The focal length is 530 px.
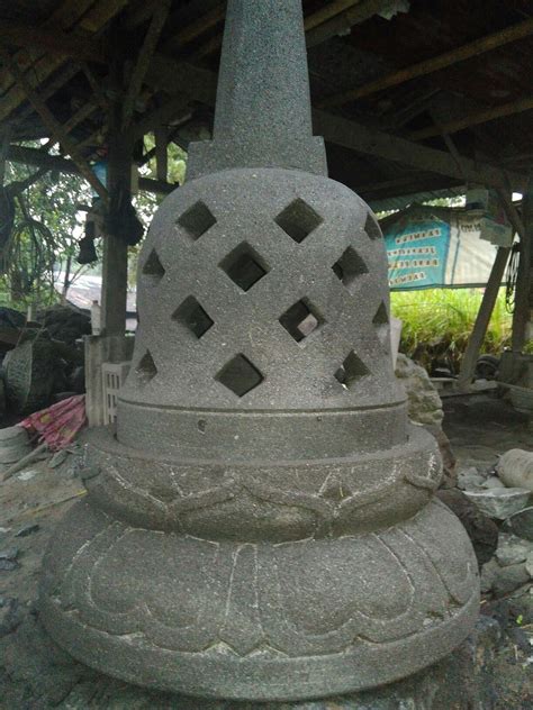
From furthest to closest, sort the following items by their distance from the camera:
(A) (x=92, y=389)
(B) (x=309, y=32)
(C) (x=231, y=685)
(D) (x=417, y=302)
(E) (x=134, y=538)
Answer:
(D) (x=417, y=302) → (A) (x=92, y=389) → (B) (x=309, y=32) → (E) (x=134, y=538) → (C) (x=231, y=685)

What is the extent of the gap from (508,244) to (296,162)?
6.36m

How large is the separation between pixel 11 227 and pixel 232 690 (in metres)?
6.40

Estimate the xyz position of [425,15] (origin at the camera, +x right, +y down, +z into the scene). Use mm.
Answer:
(1279, -2735, 4242)

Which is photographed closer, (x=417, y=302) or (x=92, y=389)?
(x=92, y=389)

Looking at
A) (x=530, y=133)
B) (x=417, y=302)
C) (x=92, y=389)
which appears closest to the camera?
(x=92, y=389)

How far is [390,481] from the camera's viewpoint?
1470mm

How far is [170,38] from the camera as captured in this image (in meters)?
4.57

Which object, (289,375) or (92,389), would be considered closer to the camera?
(289,375)

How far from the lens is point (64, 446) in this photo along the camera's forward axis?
16.5 feet

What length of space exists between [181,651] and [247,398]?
658 millimetres

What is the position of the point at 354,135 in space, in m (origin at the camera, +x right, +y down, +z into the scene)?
(0.94, -2.35, 5.64)

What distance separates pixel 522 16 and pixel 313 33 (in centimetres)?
170

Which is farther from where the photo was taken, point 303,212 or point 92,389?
point 92,389

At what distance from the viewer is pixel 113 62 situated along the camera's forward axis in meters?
4.68

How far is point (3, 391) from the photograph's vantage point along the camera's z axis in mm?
6262

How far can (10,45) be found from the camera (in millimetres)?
4770

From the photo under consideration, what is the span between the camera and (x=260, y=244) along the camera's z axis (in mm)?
1591

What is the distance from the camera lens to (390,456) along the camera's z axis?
150 centimetres

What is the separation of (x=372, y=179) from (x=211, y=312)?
7.11 meters

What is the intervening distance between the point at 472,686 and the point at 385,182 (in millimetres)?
7188

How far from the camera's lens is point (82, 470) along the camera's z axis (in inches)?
64.7

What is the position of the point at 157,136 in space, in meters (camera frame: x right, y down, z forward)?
(-1.32, -2.65, 6.39)
